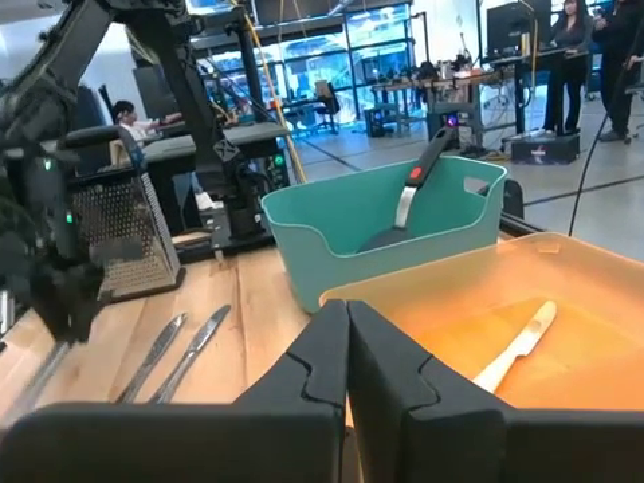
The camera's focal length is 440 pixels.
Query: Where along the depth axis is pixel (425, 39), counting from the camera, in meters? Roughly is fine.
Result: 5.00
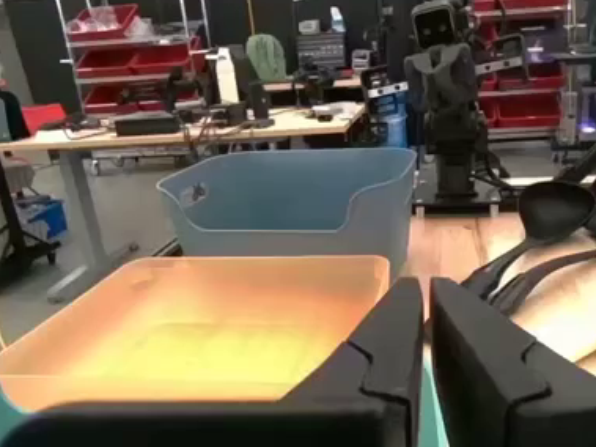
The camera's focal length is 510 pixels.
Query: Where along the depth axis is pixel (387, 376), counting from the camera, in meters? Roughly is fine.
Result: 0.06
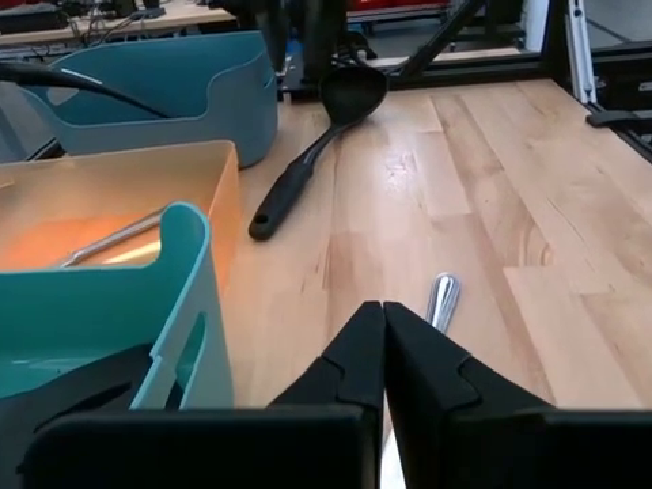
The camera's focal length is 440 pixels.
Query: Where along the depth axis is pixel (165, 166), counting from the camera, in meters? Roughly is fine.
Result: 0.46
